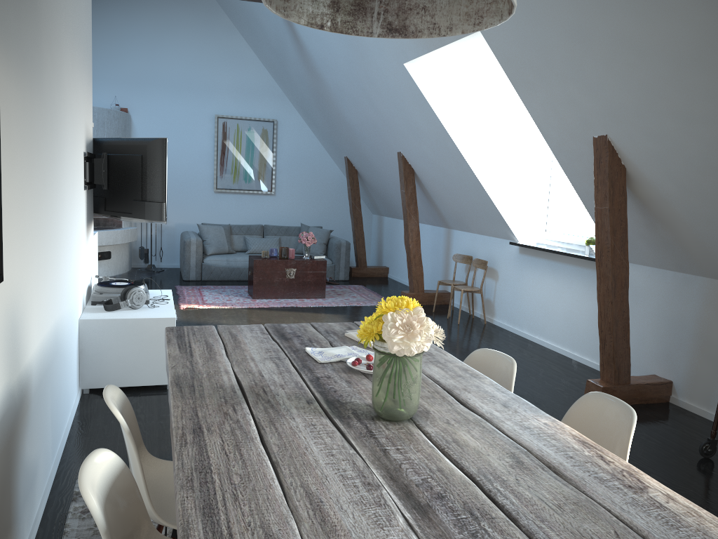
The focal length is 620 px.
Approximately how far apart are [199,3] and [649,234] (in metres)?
7.65

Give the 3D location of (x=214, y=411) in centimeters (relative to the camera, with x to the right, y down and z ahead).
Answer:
(-43, 42, 183)

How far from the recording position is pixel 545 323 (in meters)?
6.00

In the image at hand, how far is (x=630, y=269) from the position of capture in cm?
495

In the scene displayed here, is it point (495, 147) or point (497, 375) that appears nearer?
point (497, 375)

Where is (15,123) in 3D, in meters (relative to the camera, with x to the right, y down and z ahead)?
(-1.18, -0.50, 2.14)

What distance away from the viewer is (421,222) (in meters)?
8.76

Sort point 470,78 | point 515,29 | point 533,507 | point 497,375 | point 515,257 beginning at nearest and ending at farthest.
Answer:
point 533,507 → point 497,375 → point 515,29 → point 470,78 → point 515,257

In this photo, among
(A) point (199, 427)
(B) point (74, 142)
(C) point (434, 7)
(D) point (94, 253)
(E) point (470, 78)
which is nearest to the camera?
(A) point (199, 427)

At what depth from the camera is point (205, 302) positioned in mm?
7238

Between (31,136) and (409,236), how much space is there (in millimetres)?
5518

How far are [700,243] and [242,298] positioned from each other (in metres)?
5.12

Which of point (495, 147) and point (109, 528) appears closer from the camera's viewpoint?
point (109, 528)

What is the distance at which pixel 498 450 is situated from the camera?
1.65m

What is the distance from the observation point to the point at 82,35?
13.6 feet

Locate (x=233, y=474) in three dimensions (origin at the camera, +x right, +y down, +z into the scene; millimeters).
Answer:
(-293, 479, 1457)

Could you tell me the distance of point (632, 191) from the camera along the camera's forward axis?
4.27m

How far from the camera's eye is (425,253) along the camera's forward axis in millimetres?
8667

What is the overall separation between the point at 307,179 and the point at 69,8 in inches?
268

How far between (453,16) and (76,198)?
9.33 feet

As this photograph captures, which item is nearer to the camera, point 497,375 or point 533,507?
point 533,507

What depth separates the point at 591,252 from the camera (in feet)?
17.5

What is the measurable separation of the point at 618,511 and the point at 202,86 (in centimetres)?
934
